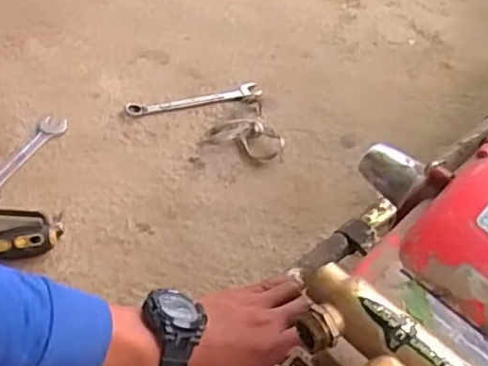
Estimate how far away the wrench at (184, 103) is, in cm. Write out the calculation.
Edges: (125, 113), (254, 89)
Real size across the view ≈ 17.4 cm
Apparent size = √((254 − 125)² + (113 − 89)²) = 131 px
Focal length ≈ 610 px
Depth = focal length × real size / apparent size = 610 × 17.4 / 131 = 81.0 cm
